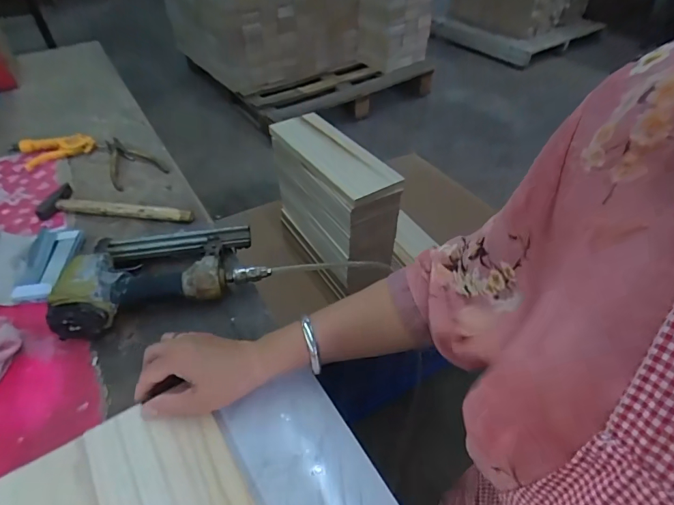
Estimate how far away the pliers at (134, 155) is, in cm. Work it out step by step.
Opposite edges: (112, 184), (164, 163)
Actual size across the view: about 10.4 cm
Apparent size = sqrt((164 - 112)^2 + (184 - 163)^2) = 56 px
Focal length: about 410 px
Distance from the camera = focal length * actual size / apparent size = 410 * 10.4 / 56 = 76.1 cm
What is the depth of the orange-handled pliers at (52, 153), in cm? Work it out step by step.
Opposite edges: (24, 166), (96, 143)
Actual size across the view: about 14.5 cm
Apparent size = sqrt((96 - 24)^2 + (166 - 143)^2) = 76 px
Distance from the camera = focal length * actual size / apparent size = 410 * 14.5 / 76 = 78.2 cm
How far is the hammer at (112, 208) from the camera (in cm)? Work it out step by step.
Opposite edges: (35, 210), (192, 213)
Actual size across the view: about 25.2 cm
Apparent size = sqrt((192 - 35)^2 + (213 - 210)^2) = 157 px
Distance from the camera = focal length * actual size / apparent size = 410 * 25.2 / 157 = 65.8 cm
